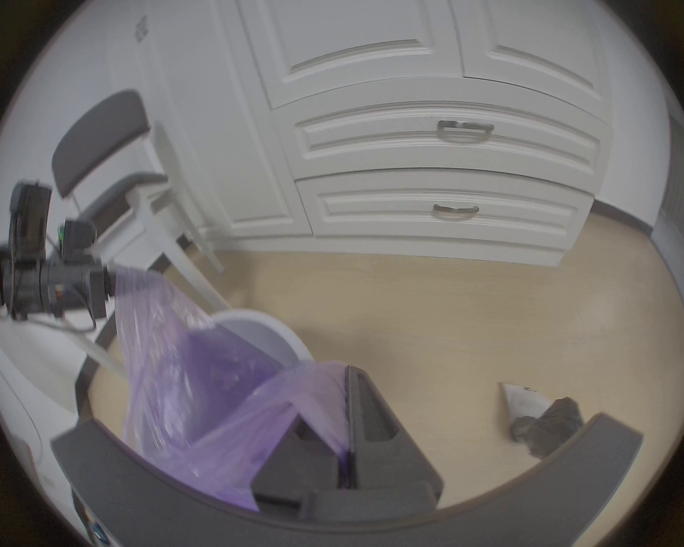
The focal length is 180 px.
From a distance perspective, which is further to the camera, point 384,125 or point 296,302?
point 296,302

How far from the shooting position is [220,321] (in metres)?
0.187

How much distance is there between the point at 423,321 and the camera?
38.7cm

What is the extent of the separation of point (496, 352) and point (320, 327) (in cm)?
39.7

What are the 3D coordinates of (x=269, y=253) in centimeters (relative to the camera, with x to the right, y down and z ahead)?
(-29.0, -8.6, 70.8)

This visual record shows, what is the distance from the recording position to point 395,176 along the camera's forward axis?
0.374 meters

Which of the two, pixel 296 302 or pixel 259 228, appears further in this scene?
pixel 259 228

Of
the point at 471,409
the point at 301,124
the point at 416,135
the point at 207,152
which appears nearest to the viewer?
the point at 471,409

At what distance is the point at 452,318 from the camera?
1.230ft

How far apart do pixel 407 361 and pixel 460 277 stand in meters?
0.276

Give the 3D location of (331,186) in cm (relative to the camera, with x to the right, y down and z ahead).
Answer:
(-2.6, -22.2, 43.6)

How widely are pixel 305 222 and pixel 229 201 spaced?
0.297 m

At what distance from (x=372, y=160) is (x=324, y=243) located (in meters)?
0.305

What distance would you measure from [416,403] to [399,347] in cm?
11.7

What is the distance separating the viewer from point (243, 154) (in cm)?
41.4

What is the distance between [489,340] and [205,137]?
90.6 centimetres

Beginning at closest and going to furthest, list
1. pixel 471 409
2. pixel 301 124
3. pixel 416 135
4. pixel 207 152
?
pixel 471 409 → pixel 416 135 → pixel 301 124 → pixel 207 152

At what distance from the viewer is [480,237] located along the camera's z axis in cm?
40.8

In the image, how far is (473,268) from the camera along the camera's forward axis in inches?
17.93

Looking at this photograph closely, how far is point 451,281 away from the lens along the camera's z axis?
0.445 m

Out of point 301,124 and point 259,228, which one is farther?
point 259,228

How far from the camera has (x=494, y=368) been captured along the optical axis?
27.5cm

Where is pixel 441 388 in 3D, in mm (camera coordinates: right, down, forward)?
(184, 211, 283)
